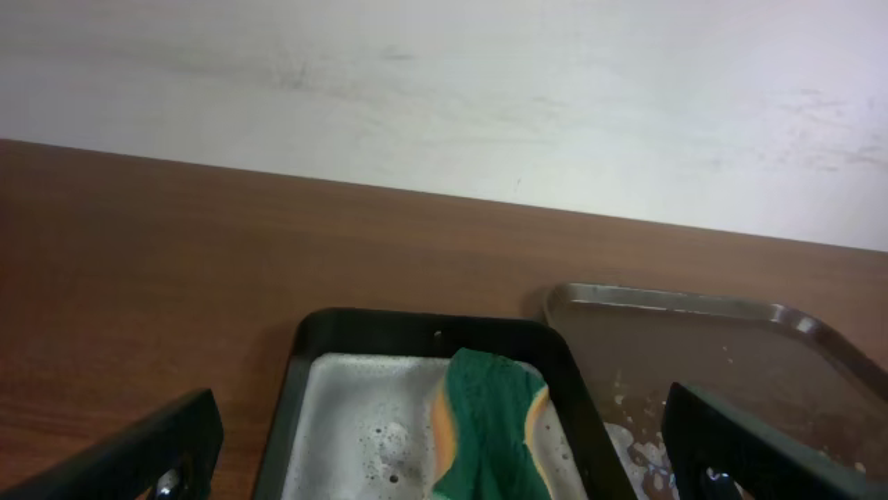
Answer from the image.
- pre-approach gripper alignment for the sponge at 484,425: right 23 millimeters, down 135 millimeters
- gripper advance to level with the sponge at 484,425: 120 millimeters
